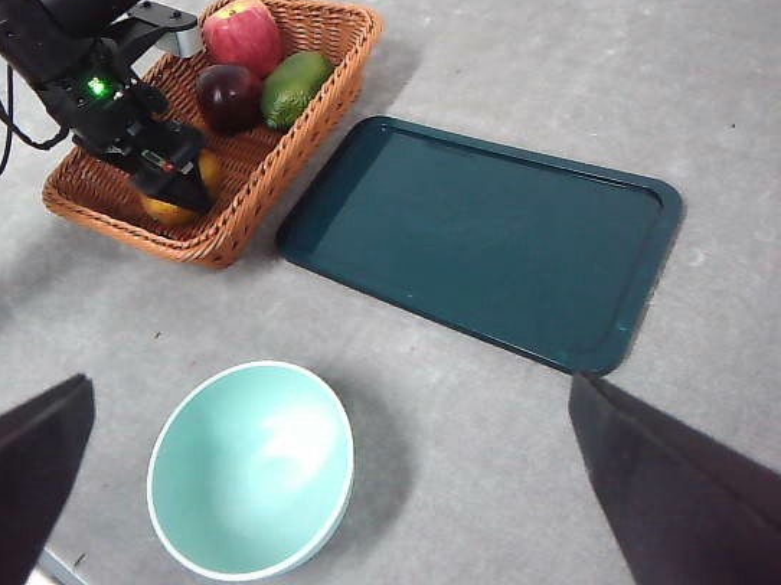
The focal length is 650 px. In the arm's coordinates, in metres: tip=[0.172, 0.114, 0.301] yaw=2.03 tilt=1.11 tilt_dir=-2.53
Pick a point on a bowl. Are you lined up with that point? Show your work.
Bowl: at (251, 469)
Spot straight below the gripper: below the image
Offset right in the image: about -0.131 m
Offset up in the image: about 0.101 m
Image right, in the arm's axes = (cos(yaw), sin(yaw)) = (cos(2.03), sin(2.03)) = (-0.443, 0.896)
Image up, in the arm's axes = (-sin(yaw), cos(yaw)) = (-0.896, -0.443)
Move = offset right * image right + offset up * image up = -0.131 * (-0.443, 0.896) + 0.101 * (-0.896, -0.443) = (-0.032, -0.162) m
Goal = tip + move = (0.172, 0.114) + (-0.032, -0.162) = (0.140, -0.048) m
Distance to move = sqrt((-0.032)^2 + (-0.162)^2) = 0.165 m
Lined up (within 0.02 m)? 0.165 >= 0.02, so no
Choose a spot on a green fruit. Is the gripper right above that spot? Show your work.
Green fruit: at (294, 85)
Spot straight below the gripper: below the image
Offset right in the image: about -0.091 m
Offset up in the image: about 0.394 m
Image right, in the arm's axes = (cos(yaw), sin(yaw)) = (cos(2.03), sin(2.03)) = (-0.443, 0.896)
Image up, in the arm's axes = (-sin(yaw), cos(yaw)) = (-0.896, -0.443)
Move = offset right * image right + offset up * image up = -0.091 * (-0.443, 0.896) + 0.394 * (-0.896, -0.443) = (-0.313, -0.256) m
Goal = tip + move = (0.172, 0.114) + (-0.313, -0.256) = (-0.141, -0.142) m
Distance to move = sqrt((-0.313)^2 + (-0.256)^2) = 0.404 m
Lined up (within 0.02 m)? 0.404 >= 0.02, so no
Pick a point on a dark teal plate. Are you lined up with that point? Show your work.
Dark teal plate: at (479, 241)
Spot straight below the gripper: below the image
Offset right in the image: about 0.033 m
Offset up in the image: about 0.249 m
Image right, in the arm's axes = (cos(yaw), sin(yaw)) = (cos(2.03), sin(2.03)) = (-0.443, 0.896)
Image up, in the arm's axes = (-sin(yaw), cos(yaw)) = (-0.896, -0.443)
Move = offset right * image right + offset up * image up = 0.033 * (-0.443, 0.896) + 0.249 * (-0.896, -0.443) = (-0.238, -0.081) m
Goal = tip + move = (0.172, 0.114) + (-0.238, -0.081) = (-0.066, 0.033) m
Distance to move = sqrt((-0.238)^2 + (-0.081)^2) = 0.251 m
Lined up (within 0.02 m)? 0.251 >= 0.02, so no
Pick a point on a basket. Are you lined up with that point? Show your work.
Basket: at (293, 153)
Spot straight below the gripper: below the image
Offset right in the image: about -0.093 m
Offset up in the image: about 0.324 m
Image right, in the arm's axes = (cos(yaw), sin(yaw)) = (cos(2.03), sin(2.03)) = (-0.443, 0.896)
Image up, in the arm's axes = (-sin(yaw), cos(yaw)) = (-0.896, -0.443)
Move = offset right * image right + offset up * image up = -0.093 * (-0.443, 0.896) + 0.324 * (-0.896, -0.443) = (-0.249, -0.227) m
Goal = tip + move = (0.172, 0.114) + (-0.249, -0.227) = (-0.077, -0.113) m
Distance to move = sqrt((-0.249)^2 + (-0.227)^2) = 0.337 m
Lined up (within 0.02 m)? 0.337 >= 0.02, so no
